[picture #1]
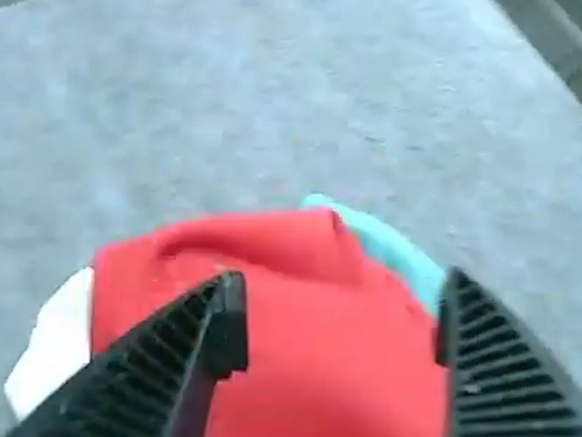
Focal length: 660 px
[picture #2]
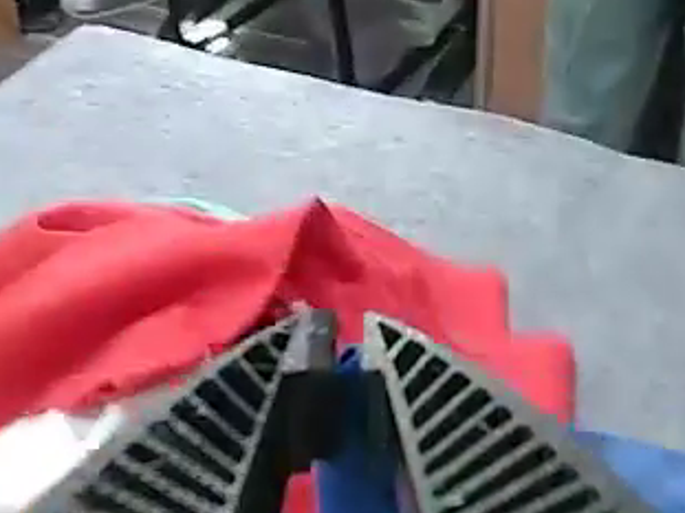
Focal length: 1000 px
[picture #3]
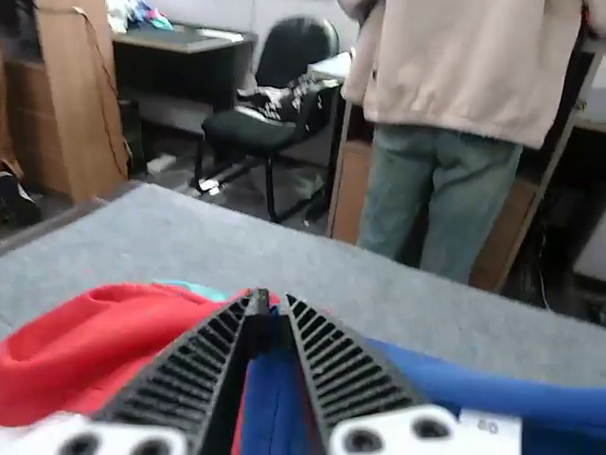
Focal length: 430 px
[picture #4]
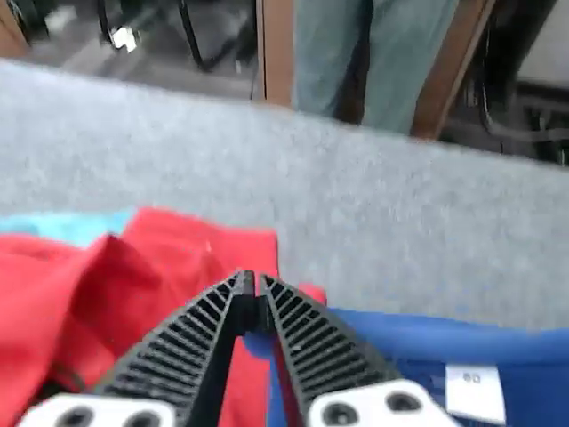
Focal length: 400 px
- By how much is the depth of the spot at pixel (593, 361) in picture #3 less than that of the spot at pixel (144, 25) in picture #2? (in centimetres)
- 192.1 centimeters
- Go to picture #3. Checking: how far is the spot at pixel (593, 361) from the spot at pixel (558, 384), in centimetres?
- 6.0 centimeters
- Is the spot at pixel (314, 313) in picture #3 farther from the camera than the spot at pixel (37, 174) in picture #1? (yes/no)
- No
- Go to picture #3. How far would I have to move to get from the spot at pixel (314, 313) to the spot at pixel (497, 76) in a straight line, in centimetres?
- 82.5 centimeters
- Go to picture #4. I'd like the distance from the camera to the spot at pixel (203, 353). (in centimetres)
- 9.1 centimeters
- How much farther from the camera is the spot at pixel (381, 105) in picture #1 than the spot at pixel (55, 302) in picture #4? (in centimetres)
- 22.6 centimeters
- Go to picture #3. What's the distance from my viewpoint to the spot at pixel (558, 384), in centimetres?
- 39.6 centimeters
